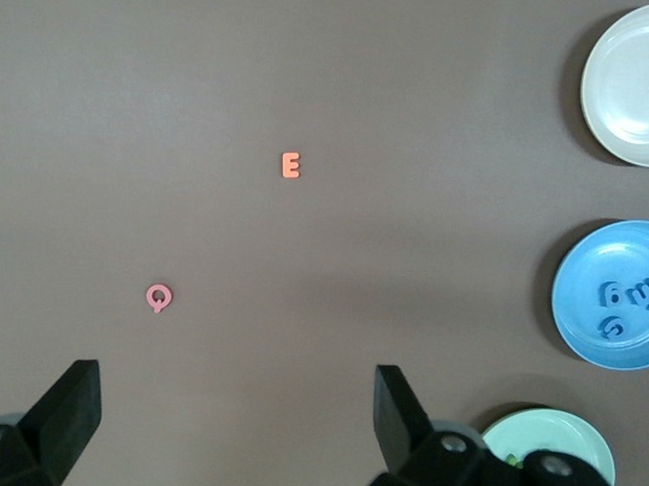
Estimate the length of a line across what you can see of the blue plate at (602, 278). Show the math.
Actual size ≈ 18.1 cm
Opposite edges: (600, 229), (600, 365)
Size in pixels = 365 − 229 = 136 px
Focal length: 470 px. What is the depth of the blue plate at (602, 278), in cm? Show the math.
Depth = focal length × actual size / size in pixels = 470 × 18.1 / 136 = 62.6 cm
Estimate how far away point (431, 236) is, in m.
0.616
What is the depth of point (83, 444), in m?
0.139
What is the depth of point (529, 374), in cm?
63.5
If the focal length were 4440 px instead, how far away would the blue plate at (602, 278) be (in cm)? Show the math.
Depth = focal length × actual size / size in pixels = 4440 × 18.1 / 136 = 590.9 cm
